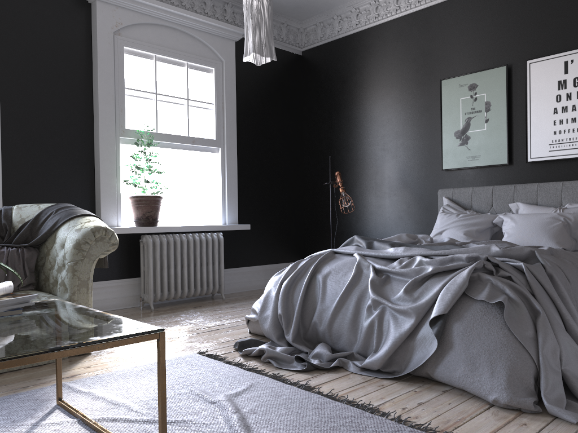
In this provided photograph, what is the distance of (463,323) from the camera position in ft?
9.18

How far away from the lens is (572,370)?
266 cm

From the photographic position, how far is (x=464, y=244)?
442cm

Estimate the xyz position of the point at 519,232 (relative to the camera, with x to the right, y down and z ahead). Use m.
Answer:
(2.11, 0.06, 4.59)

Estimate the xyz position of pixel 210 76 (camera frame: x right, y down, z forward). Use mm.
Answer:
(-998, -1897, 6343)

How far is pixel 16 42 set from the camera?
4.86 meters

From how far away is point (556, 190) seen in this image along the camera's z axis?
4932 mm

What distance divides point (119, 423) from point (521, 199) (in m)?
4.42

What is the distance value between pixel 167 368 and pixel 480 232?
3.34 meters

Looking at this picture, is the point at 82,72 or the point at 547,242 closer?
the point at 547,242

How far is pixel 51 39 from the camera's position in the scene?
16.7 ft

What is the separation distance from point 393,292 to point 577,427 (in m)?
1.24

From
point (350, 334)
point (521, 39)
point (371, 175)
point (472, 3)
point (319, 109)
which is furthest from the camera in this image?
point (319, 109)

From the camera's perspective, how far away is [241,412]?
8.13 feet

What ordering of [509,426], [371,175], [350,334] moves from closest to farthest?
[509,426] < [350,334] < [371,175]

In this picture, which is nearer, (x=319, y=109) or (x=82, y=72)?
(x=82, y=72)

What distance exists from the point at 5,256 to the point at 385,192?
446 cm

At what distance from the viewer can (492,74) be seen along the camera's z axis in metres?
5.48

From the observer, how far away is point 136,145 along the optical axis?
17.8 feet

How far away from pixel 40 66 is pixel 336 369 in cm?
417

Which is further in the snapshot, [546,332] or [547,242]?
[547,242]

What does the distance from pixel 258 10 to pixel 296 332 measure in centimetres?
209

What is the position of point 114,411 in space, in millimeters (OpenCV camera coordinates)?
(-880, 938, 2530)
